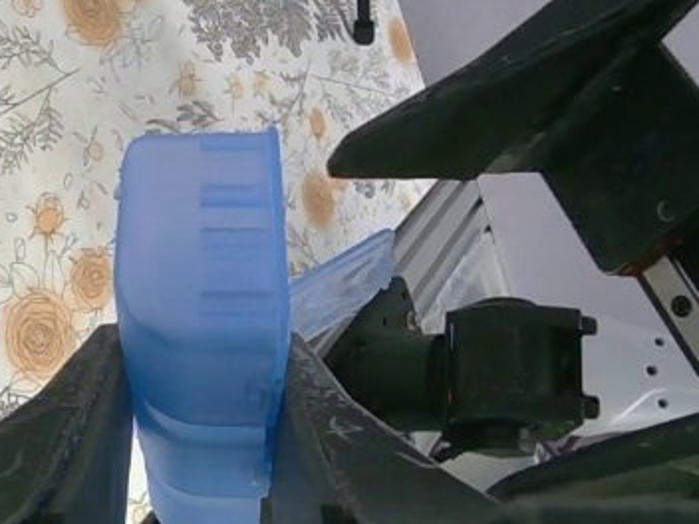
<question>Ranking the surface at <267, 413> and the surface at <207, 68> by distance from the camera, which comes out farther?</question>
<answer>The surface at <207, 68></answer>
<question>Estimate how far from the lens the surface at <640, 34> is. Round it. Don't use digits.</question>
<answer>Twenty-two centimetres</answer>
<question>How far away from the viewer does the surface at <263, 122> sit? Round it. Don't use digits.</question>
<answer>Fifty-four centimetres</answer>
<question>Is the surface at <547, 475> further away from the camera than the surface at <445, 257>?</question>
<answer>No</answer>
